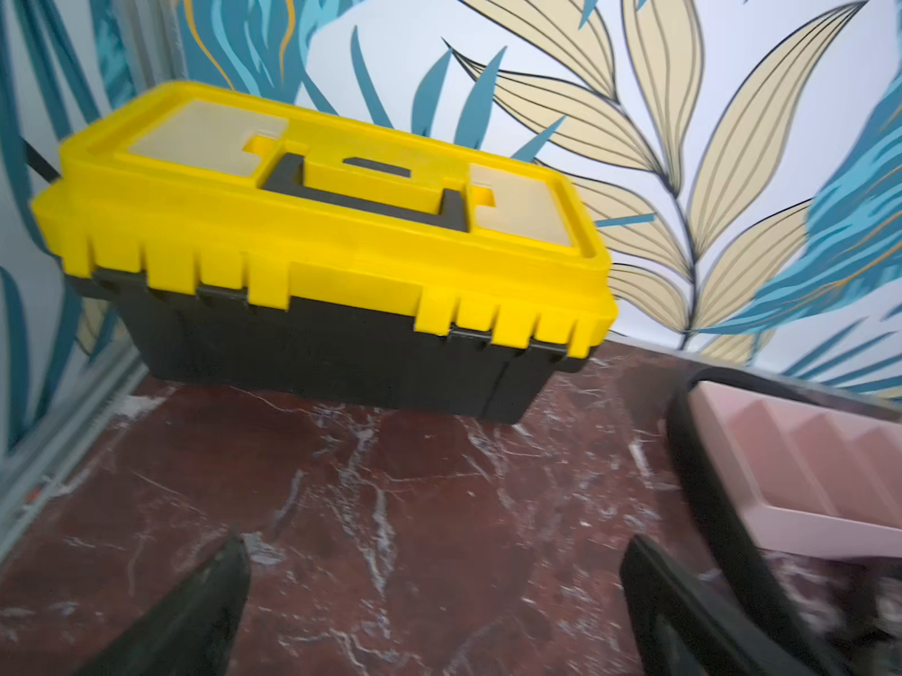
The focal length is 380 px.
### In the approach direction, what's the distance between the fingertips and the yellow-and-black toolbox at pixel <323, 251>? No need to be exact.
Approx. 16 centimetres

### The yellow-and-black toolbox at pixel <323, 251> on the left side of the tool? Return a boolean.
True

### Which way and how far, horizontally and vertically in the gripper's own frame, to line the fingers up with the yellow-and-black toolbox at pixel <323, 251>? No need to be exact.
Left: 7 centimetres, then up: 3 centimetres

